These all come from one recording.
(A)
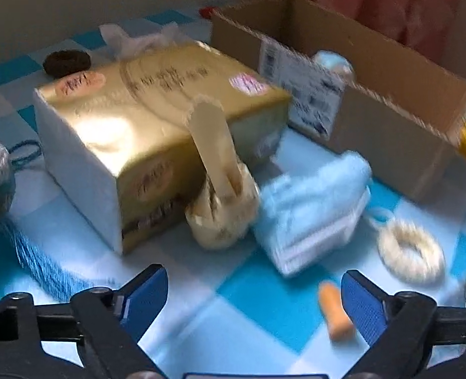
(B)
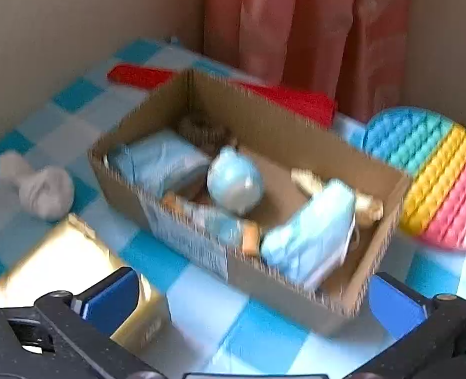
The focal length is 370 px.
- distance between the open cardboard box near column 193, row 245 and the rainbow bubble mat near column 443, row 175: 27.9cm.
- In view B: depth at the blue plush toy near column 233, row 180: 29.1cm.
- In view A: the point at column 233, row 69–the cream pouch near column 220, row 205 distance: 9.8cm.
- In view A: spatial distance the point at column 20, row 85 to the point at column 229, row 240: 25.0cm.
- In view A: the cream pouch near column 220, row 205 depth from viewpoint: 18.4cm.
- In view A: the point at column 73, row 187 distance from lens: 19.4cm.
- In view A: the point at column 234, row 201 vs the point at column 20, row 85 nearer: The point at column 234, row 201.
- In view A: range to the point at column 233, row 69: 23.2cm.
